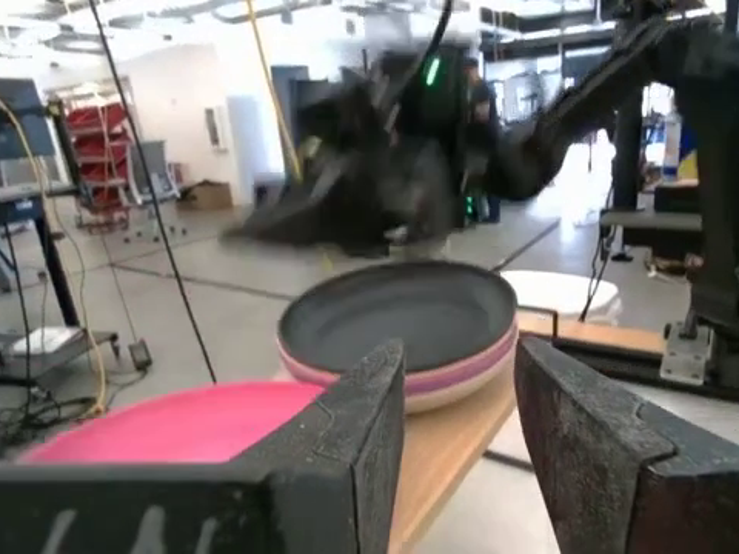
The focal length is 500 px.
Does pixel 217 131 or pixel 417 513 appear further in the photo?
pixel 217 131

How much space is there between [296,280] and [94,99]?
313.4cm

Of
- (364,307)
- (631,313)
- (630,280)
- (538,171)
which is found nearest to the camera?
(538,171)

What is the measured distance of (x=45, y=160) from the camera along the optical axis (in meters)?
2.594

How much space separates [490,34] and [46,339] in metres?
4.273

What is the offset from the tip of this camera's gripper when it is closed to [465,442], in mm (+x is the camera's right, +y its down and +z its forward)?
(44, 91, 220)

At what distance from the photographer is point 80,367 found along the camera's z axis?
2704mm

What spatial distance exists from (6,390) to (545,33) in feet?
15.674

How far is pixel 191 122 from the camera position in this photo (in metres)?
5.827

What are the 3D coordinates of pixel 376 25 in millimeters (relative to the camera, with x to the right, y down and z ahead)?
(84, -2644, 5253)

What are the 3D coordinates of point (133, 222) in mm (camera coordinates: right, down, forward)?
(-2348, -546, 5230)

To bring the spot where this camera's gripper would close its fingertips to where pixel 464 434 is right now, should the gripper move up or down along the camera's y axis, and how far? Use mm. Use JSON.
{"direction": "down", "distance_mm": 88}

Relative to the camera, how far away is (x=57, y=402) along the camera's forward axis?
7.679ft

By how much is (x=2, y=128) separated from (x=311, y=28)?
3.740 meters

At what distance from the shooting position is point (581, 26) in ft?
14.384

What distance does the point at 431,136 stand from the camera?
14.62 inches

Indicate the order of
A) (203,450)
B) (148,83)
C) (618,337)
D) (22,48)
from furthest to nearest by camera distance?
(148,83)
(22,48)
(618,337)
(203,450)

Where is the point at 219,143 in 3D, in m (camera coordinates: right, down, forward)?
(-1.699, -1.525, 5.905)

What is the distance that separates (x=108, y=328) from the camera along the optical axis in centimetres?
319.5

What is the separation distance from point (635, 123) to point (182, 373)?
2322mm

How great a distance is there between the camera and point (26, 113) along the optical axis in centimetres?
252.5

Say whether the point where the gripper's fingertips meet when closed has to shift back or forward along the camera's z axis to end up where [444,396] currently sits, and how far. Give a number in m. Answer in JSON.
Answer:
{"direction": "forward", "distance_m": 0.226}

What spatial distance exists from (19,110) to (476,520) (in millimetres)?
2878

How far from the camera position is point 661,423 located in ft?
0.205

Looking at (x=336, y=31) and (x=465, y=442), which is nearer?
(x=465, y=442)

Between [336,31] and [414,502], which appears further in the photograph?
[336,31]

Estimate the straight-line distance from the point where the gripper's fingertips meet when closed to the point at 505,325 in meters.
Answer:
0.277
